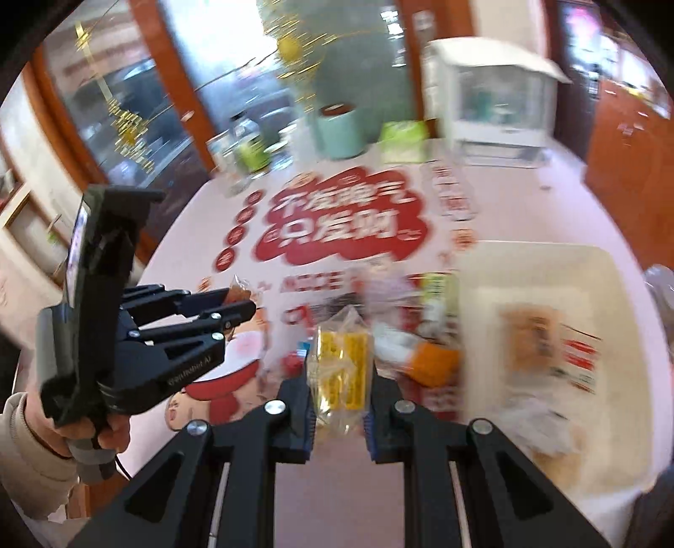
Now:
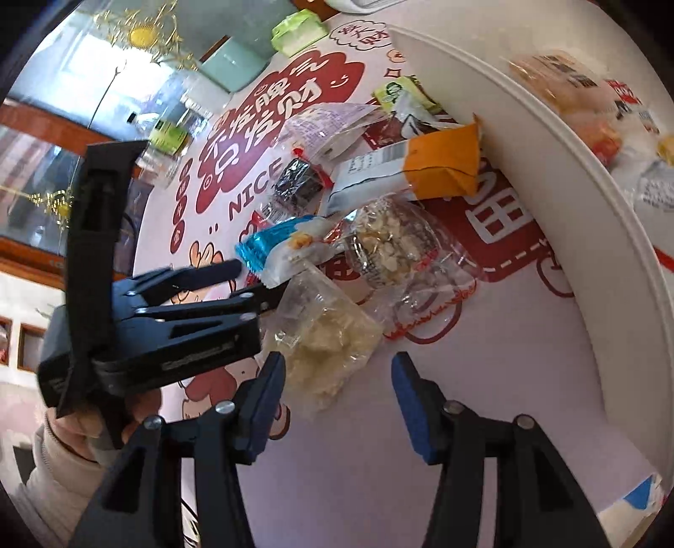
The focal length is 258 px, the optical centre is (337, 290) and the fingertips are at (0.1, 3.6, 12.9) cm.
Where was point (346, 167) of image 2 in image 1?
[381, 327]
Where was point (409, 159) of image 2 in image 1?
[412, 354]
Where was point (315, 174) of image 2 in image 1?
[361, 315]
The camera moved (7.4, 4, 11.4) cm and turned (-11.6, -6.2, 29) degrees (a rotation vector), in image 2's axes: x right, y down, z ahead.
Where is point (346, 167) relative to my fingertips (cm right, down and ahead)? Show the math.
In image 1: (381, 327)
Lens distortion: too large to triangulate
Estimated depth ≈ 17.3 cm
Right of the camera ≈ 0.7 cm
Down from the camera ≈ -9.0 cm
From the fingertips = (right, down, depth) - fingertips = (0.7, -9.0, 17.3) - (0.1, 3.6, 12.9) = (0.6, -12.6, 4.4) cm
Between the fingers? no
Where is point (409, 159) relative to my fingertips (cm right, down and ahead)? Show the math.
In image 1: (412, 354)
Lens distortion: too large to triangulate
Estimated depth ≈ 12.9 cm
Right of the camera ≈ 4.0 cm
Down from the camera ≈ -7.4 cm
From the fingertips = (right, down, depth) - fingertips = (4.0, -7.4, 12.9) - (0.1, 3.6, 12.9) = (3.9, -11.0, 0.0) cm
Between the fingers? no
